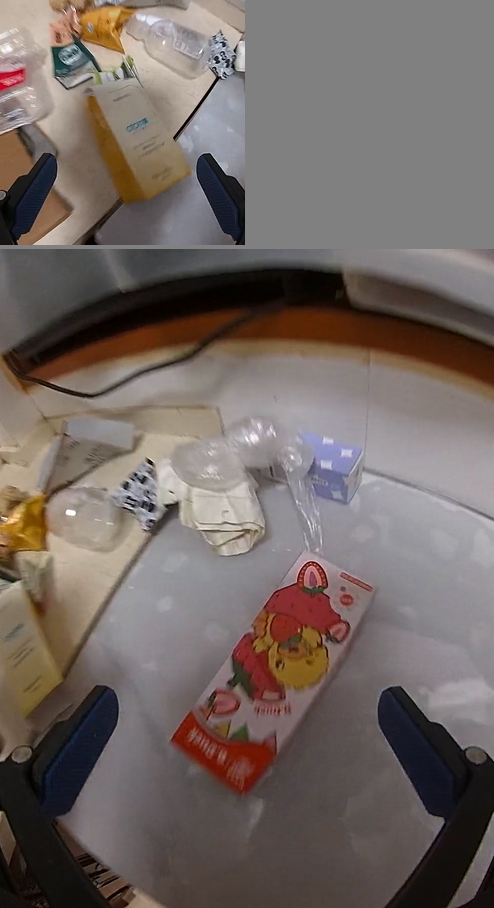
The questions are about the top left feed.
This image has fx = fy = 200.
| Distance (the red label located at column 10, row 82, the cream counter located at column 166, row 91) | 192 mm |
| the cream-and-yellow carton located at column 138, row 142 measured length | 113 mm |
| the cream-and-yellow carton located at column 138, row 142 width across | 67 mm |
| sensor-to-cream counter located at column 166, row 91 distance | 234 mm |
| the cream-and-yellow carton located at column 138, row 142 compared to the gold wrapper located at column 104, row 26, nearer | the cream-and-yellow carton |
